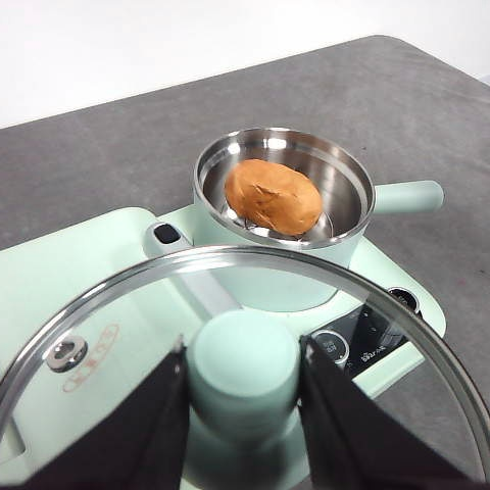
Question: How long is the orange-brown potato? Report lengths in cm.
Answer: It measures roughly 9.0 centimetres.

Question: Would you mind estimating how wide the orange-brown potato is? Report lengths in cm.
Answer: About 6.1 centimetres across.

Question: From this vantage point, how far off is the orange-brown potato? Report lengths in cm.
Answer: 39.4 centimetres.

